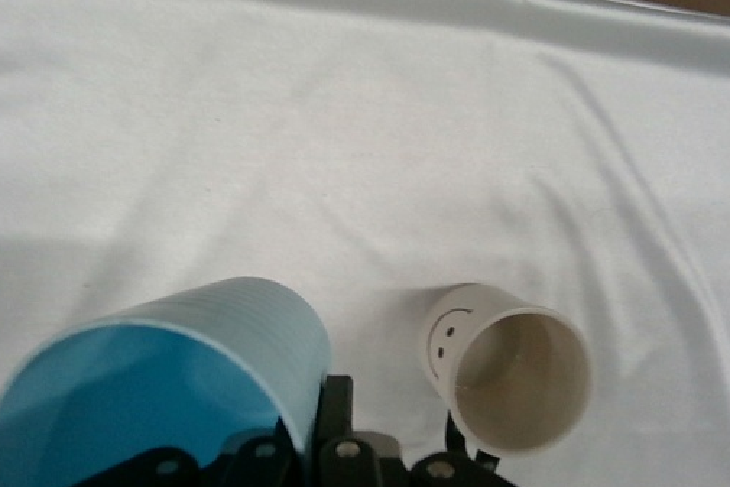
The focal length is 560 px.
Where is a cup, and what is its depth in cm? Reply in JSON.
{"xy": [503, 360], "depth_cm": 41.4}
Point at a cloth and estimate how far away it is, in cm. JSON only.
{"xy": [143, 107], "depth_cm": 37.1}
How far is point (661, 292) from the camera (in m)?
0.443
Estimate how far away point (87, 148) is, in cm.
36.8
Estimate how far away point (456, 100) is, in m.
0.404
